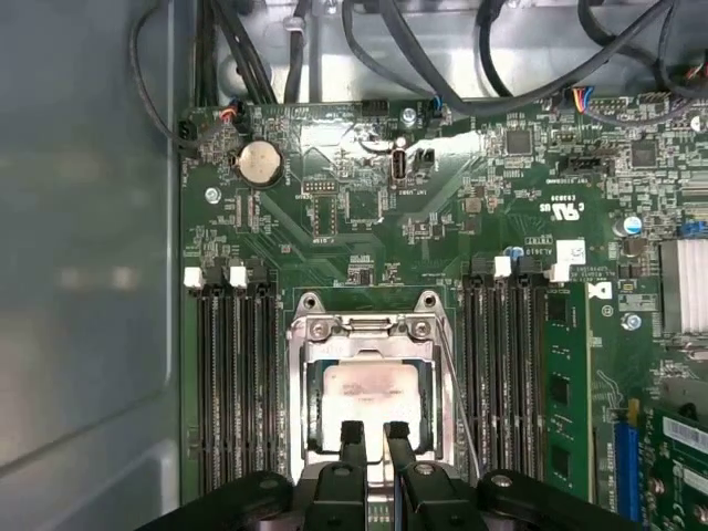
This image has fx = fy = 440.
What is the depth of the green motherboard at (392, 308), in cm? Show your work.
Physical size ≈ 22.4 cm
Endpoints: (181, 307), (663, 311)
Size in the image = sqrt((663 - 181)^2 + (311 - 307)^2) = 482 px
Depth = focal length * physical size / size in the image = 440 * 22.4 / 482 = 20.4 cm
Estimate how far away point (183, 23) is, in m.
0.22
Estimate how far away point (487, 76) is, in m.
0.21
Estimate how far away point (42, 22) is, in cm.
12.6
